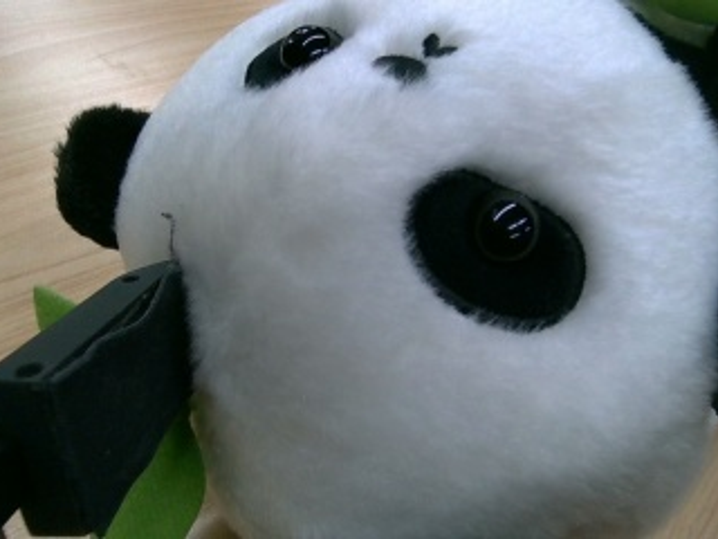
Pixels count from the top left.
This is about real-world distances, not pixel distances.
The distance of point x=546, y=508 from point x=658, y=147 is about 5.4 cm.
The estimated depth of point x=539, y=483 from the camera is 6.3 cm.
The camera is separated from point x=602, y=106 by 6.8 cm.
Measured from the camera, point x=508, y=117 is 6.9 cm away.
